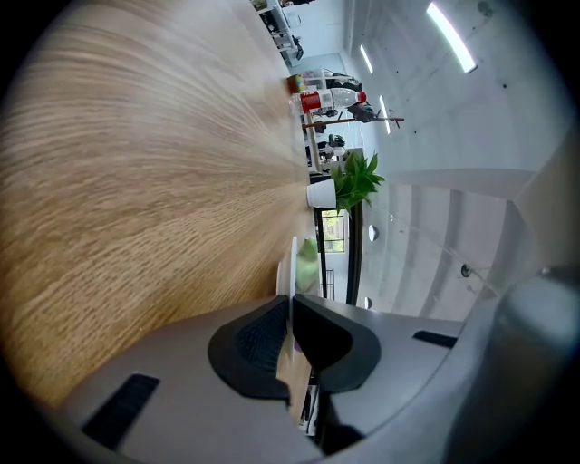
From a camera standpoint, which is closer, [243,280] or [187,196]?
[187,196]

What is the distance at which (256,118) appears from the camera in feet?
0.44

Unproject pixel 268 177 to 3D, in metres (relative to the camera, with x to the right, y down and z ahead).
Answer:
(-0.027, -0.068, 0.164)

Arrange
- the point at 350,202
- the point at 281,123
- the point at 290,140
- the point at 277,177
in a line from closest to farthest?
1. the point at 277,177
2. the point at 281,123
3. the point at 290,140
4. the point at 350,202

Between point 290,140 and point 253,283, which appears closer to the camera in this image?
point 253,283

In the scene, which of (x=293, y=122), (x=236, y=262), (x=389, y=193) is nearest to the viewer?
(x=236, y=262)

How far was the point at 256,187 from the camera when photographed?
0.435ft

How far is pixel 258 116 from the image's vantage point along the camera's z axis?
5.40 inches

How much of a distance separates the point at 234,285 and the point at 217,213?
0.175ft

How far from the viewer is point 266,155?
0.16m

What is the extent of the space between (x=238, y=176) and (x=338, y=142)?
3713mm

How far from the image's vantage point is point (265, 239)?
147mm

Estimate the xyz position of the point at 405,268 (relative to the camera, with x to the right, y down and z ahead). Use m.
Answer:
(3.950, 1.296, 3.786)

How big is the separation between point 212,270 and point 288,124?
0.35 meters

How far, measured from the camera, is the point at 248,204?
0.12 m

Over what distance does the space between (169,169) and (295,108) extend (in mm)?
443

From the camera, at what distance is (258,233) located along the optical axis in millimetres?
135

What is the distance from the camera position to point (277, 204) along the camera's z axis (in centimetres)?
19.1

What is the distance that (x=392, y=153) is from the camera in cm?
371.8

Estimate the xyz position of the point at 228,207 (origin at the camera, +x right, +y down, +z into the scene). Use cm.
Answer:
(-4.4, -1.7, 9.3)

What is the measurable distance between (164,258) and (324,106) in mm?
456

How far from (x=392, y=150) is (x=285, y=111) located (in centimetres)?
557.9

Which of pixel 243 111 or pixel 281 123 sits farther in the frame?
pixel 281 123
